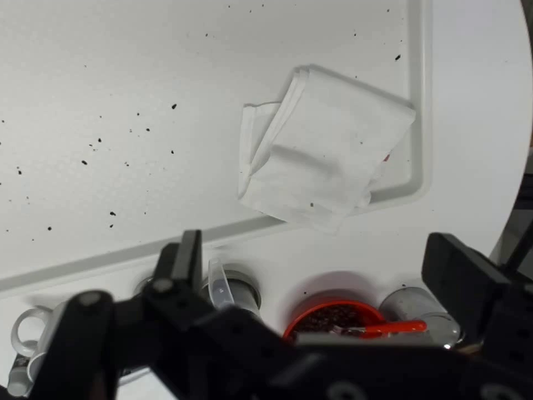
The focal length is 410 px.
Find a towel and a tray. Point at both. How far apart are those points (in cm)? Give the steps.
Towel: at (332, 142), depth ≈ 50.2 cm
Tray: at (129, 258), depth ≈ 55.8 cm
Offset across the image ≈ 30.4 cm
Depth offset = 55.8 − 50.2 = 5.6 cm
Distance = √(offset across the image² + depth offset²) = √(30.4² + 5.6²) = 30.9 cm
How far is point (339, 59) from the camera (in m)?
0.477
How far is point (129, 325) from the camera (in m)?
0.108
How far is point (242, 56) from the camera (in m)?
0.464
